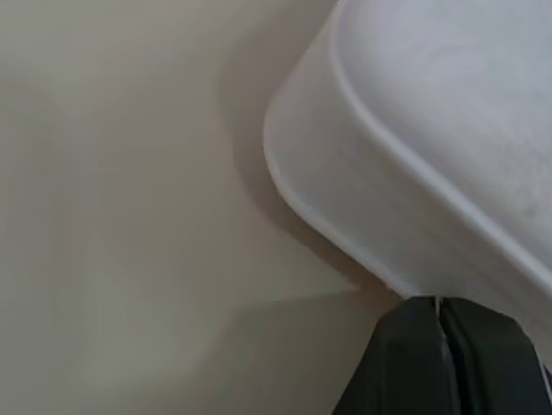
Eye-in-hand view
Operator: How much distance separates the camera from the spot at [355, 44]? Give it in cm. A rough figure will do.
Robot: approximately 9 centimetres
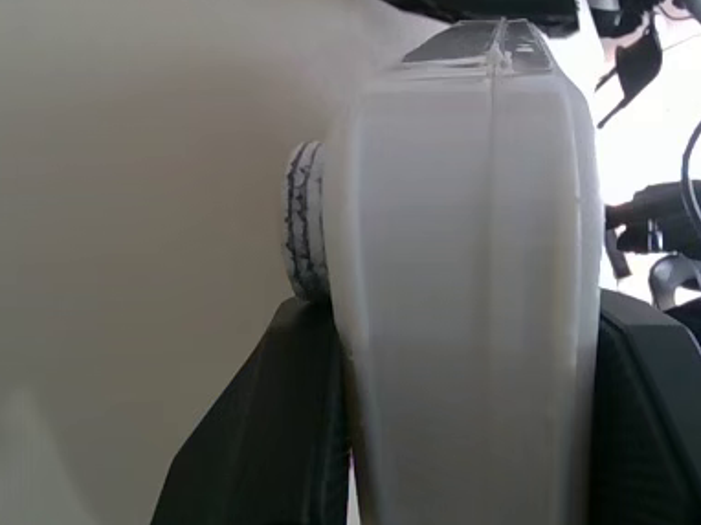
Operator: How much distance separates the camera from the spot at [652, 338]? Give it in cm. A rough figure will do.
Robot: approximately 7 centimetres
